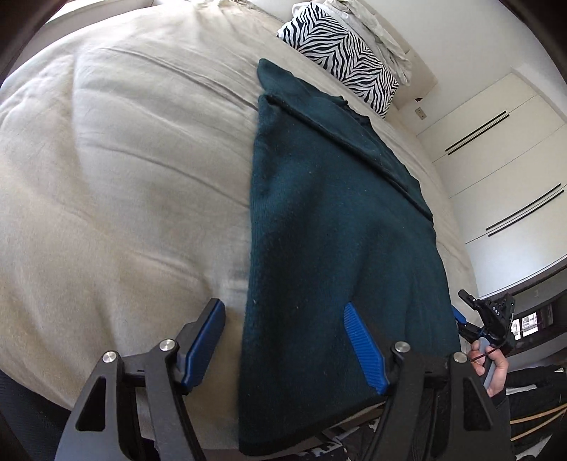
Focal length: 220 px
Operator: Check if the beige bedsheet located at (117,170) is closer to camera than the point at (201,115). Return a boolean.
Robot: true
Operator: How far back from the lens is the dark teal sweater located at (329,227) in inches? Digits only.
Robot: 8.1
Operator: Which lies at the greater depth: the point at (195,142) or the point at (201,83)?
Robot: point at (201,83)
Operator: What depth would a depth sensor at the camera report for the point at (263,143) in inches? Digits only.
Robot: 7.7
